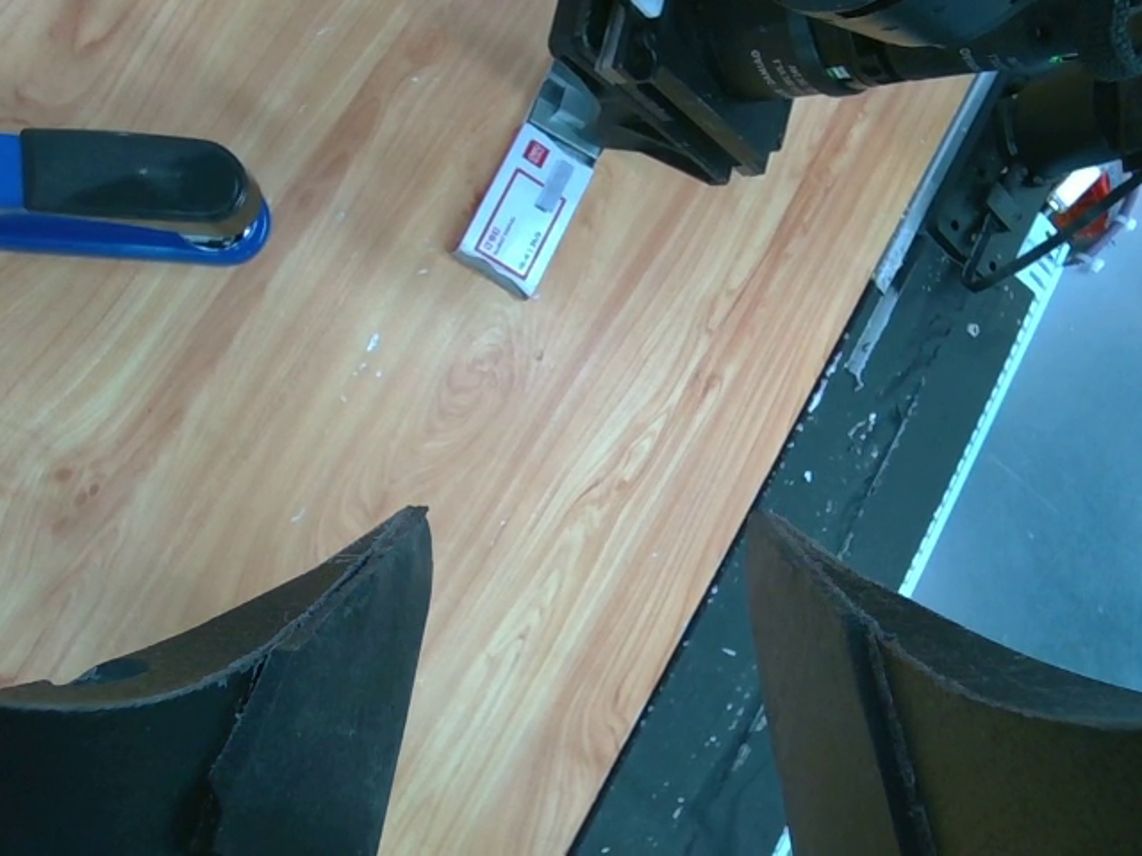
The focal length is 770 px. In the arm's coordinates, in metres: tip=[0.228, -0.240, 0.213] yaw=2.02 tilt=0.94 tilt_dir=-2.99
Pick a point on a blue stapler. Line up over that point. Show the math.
Blue stapler: at (115, 195)
Going straight down, the gripper lands at: (407, 467)
Gap right in the picture ≈ -0.102 m
Gap up in the picture ≈ 0.089 m
Picture right, in the arm's axes = (cos(yaw), sin(yaw)) = (cos(2.02), sin(2.02)) = (-0.434, 0.901)
Picture up, in the arm's axes = (-sin(yaw), cos(yaw)) = (-0.901, -0.434)
Move = gap right * picture right + gap up * picture up = -0.102 * (-0.434, 0.901) + 0.089 * (-0.901, -0.434) = (-0.036, -0.131) m
Target = tip + move = (0.228, -0.240) + (-0.036, -0.131) = (0.192, -0.371) m
Distance to move = sqrt((-0.036)^2 + (-0.131)^2) = 0.136 m
Lined up before moving (within 0.02 m)? 0.136 >= 0.02, so no
